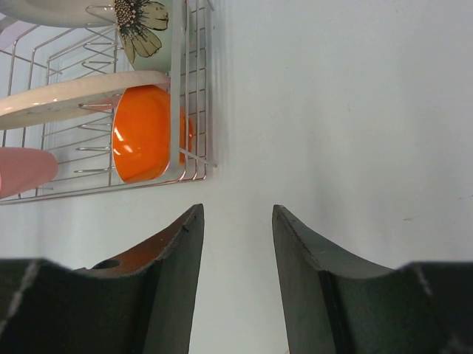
1. Which side of the image centre is crowded by the pink cup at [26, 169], left or right?
left
2. Splitting the photo down the middle, which half would be wrong to throw away if the orange bowl at [142, 122] is needed, left or right?
left
